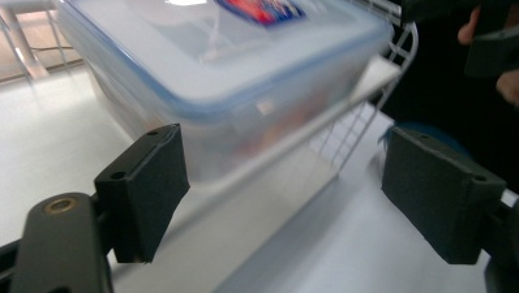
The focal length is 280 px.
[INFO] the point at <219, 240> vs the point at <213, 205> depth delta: 17.4 centimetres.
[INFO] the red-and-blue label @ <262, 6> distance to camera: 19.0 centimetres.
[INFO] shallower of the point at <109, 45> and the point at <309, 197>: The point at <109, 45>.
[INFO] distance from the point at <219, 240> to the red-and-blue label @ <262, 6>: 25.6 centimetres.
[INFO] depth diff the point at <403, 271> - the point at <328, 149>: -13.1 centimetres.
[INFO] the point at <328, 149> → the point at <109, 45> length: 42.0 centimetres.
